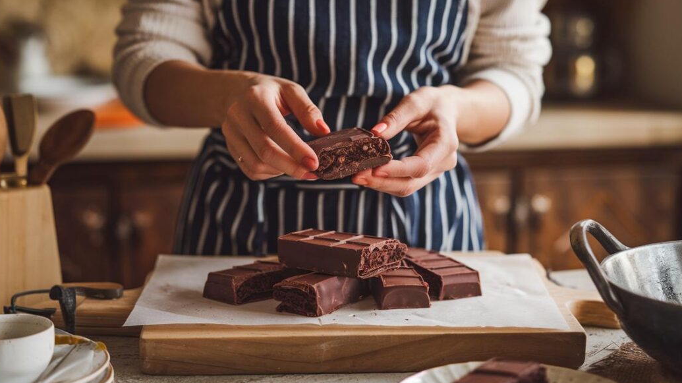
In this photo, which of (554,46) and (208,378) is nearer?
(208,378)

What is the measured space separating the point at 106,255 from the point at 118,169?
27 cm

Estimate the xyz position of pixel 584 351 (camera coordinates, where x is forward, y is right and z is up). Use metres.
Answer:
(1.09, 0.32, -0.21)

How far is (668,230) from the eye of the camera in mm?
2827

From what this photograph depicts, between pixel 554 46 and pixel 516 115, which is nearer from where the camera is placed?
pixel 516 115

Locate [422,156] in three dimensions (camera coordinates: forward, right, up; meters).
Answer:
(1.21, 0.12, 0.05)

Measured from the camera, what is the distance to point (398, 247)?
1228 mm

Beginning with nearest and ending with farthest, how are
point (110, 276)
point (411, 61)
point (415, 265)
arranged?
point (415, 265)
point (411, 61)
point (110, 276)

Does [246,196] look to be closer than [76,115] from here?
No

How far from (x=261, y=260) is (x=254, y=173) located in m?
0.17

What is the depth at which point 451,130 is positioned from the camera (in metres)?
1.27

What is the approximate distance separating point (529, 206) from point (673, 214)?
521 millimetres

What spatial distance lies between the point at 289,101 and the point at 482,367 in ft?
1.67

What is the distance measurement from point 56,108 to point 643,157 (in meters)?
1.89

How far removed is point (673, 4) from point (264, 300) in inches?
89.4

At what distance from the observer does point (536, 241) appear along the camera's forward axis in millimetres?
2745

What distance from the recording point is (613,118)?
9.01 ft

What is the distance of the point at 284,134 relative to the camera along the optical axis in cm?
115

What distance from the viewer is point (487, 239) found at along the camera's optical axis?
2.69 m

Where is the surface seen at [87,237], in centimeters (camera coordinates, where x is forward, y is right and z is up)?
(251, -76, -14)

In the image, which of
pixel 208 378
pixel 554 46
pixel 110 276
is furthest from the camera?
pixel 554 46

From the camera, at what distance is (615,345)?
1.14 metres

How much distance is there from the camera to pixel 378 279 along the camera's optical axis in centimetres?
118
